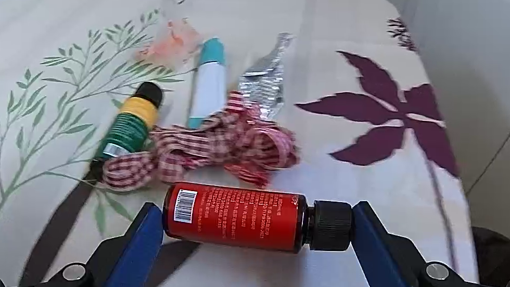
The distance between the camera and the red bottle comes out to 4.4 inches.
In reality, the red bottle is 0.8 inches wide.
